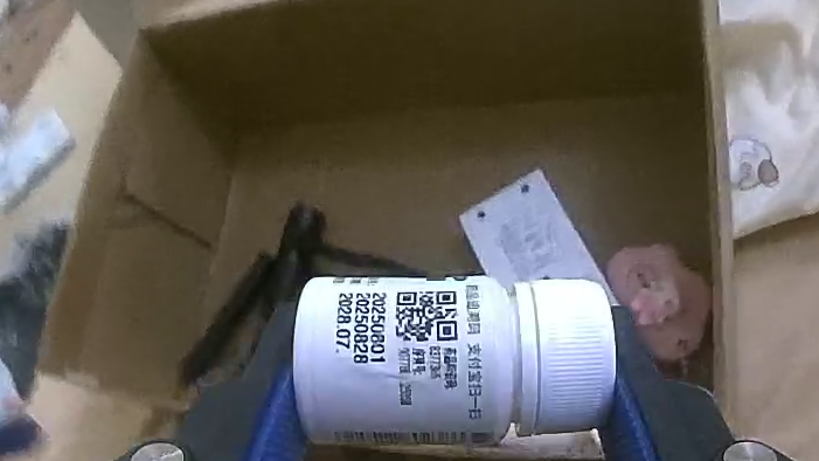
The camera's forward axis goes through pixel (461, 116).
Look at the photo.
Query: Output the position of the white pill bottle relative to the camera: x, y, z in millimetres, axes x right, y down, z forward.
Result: (-9, 31, 99)
